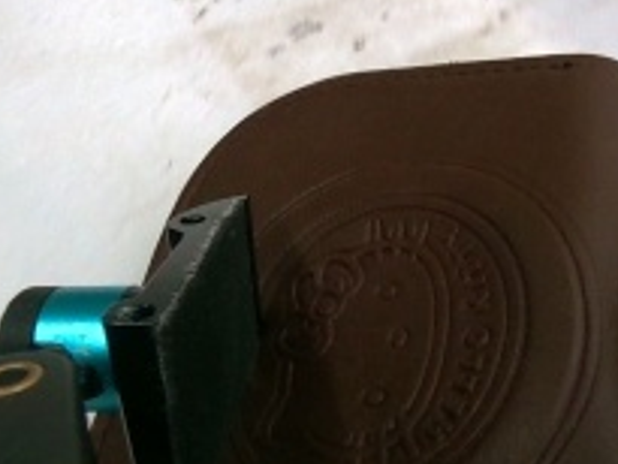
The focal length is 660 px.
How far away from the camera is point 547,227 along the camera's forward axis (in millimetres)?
93

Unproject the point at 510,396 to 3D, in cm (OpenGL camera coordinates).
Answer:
(2.6, -2.1, -8.2)

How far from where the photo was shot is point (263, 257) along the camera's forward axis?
11.4 centimetres

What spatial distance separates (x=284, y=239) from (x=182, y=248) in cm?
2.8

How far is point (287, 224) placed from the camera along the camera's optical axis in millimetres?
117

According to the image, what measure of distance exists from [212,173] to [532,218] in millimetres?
72

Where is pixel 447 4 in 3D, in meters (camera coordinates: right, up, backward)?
(0.036, 0.058, -0.169)

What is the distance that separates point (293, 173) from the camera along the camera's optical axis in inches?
4.99

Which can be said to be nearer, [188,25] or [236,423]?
[236,423]

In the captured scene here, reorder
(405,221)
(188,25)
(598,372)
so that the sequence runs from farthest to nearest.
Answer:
(188,25) → (405,221) → (598,372)

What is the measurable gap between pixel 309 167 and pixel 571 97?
0.159 ft

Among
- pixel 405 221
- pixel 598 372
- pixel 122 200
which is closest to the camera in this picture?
pixel 598 372

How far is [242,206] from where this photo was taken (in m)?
0.100

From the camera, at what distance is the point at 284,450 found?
9.2 centimetres

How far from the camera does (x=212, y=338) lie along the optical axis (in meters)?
0.085

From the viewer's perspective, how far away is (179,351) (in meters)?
0.076

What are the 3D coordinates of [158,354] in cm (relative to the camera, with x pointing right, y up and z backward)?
(-1.6, -1.3, -7.2)

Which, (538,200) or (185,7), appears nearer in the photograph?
(538,200)

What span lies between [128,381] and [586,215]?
0.066 meters

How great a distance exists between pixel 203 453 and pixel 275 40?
12.1 centimetres

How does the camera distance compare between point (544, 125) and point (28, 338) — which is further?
point (544, 125)

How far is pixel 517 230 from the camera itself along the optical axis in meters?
0.095
